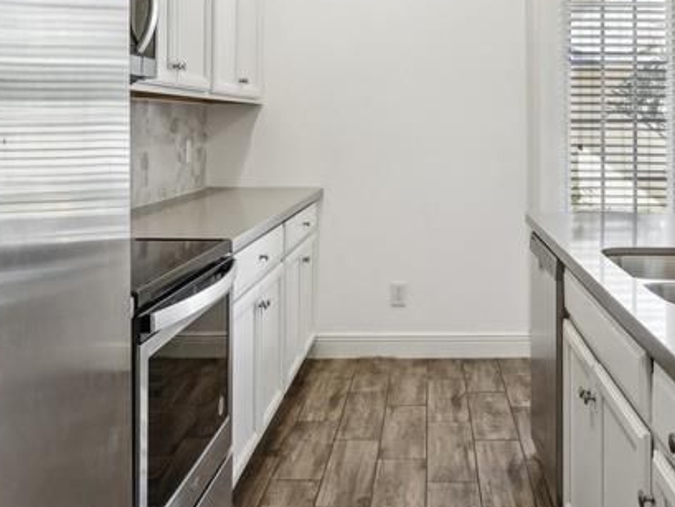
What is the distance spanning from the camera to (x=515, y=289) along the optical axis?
4.17 m

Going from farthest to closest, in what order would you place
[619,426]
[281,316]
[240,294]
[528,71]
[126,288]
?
1. [528,71]
2. [281,316]
3. [240,294]
4. [619,426]
5. [126,288]

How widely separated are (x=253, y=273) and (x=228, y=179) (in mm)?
1733

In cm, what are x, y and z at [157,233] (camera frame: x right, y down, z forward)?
(-52, -7, 245)

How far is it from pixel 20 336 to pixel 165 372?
1.00m

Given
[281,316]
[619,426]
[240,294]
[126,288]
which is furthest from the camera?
[281,316]

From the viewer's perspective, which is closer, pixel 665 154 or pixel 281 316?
pixel 281 316

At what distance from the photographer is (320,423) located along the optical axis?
3339 millimetres

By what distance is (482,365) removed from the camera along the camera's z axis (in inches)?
161

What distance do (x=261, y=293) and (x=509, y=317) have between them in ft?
6.08

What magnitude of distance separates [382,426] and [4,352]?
8.80 feet

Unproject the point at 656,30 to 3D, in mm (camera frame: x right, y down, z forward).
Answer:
(1699, -1182, 3995)

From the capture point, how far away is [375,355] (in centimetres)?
427

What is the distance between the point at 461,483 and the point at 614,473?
117 cm

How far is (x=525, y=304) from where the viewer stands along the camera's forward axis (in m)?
4.19

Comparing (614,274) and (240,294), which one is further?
(240,294)

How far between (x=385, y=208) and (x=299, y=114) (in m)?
0.67

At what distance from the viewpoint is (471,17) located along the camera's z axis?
4003 mm

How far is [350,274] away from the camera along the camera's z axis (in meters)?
4.25

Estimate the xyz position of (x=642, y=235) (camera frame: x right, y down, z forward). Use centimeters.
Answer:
(91, -5, 232)

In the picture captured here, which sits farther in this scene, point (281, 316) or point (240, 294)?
point (281, 316)

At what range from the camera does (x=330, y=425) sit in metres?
3.32

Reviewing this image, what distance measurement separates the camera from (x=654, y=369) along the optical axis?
1.29 meters
